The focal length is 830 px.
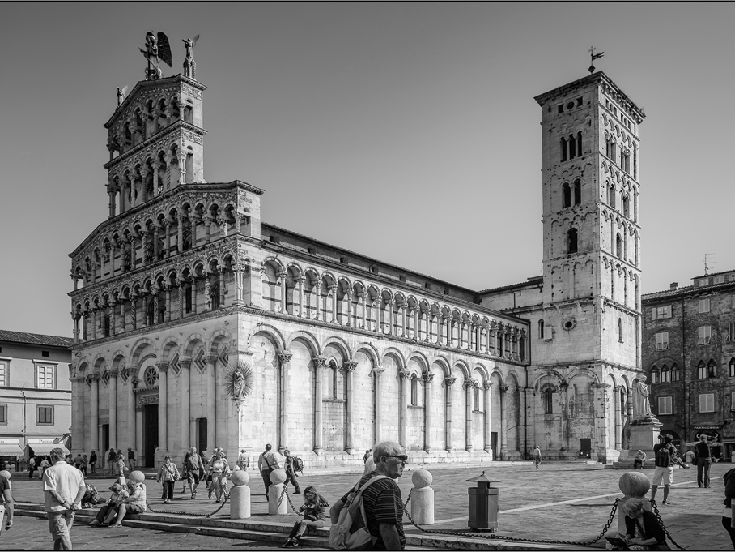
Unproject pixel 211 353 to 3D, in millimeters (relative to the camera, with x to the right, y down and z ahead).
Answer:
(-6653, 3284, 35606)

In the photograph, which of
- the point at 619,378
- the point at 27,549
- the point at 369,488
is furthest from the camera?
the point at 619,378

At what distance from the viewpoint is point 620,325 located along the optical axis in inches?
2125

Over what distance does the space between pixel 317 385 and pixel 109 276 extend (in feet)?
40.8

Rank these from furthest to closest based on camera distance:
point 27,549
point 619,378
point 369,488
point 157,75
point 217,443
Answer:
point 619,378 → point 157,75 → point 217,443 → point 27,549 → point 369,488

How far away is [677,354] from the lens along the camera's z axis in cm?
6235

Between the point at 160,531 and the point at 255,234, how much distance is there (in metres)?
20.5

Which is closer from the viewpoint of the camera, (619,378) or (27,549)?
(27,549)

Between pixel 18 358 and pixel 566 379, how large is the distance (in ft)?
114

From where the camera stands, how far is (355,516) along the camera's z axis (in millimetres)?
6679

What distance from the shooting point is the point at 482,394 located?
5033cm

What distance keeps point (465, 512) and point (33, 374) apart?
43061 millimetres

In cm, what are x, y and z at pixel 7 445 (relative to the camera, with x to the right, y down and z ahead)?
(-2209, 1039, 5115)

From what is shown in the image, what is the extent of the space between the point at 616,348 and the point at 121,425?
100 ft

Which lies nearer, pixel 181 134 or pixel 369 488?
pixel 369 488

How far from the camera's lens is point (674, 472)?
34.9m

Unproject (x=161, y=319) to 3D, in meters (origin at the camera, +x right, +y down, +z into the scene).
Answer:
(-9.67, 2.05, 39.13)

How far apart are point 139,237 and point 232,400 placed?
10.8m

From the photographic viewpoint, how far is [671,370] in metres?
62.5

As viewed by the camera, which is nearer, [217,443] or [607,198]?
[217,443]

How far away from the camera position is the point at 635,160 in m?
58.5

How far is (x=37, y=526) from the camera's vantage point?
18.1 metres

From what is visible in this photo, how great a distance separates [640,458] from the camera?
112 ft
